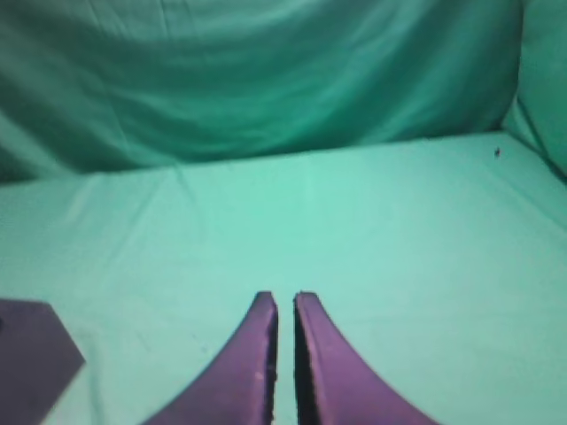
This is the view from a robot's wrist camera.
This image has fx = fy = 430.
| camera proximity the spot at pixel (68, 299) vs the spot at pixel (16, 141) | The spot at pixel (68, 299) |
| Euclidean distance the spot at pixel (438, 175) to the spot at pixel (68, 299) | 0.466 meters |
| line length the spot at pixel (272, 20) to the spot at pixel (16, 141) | 0.486 meters |
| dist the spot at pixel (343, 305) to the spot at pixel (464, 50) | 0.417 meters |
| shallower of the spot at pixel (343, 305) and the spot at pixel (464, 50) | The spot at pixel (343, 305) |
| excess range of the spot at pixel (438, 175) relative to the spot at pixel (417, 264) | 0.133 meters |
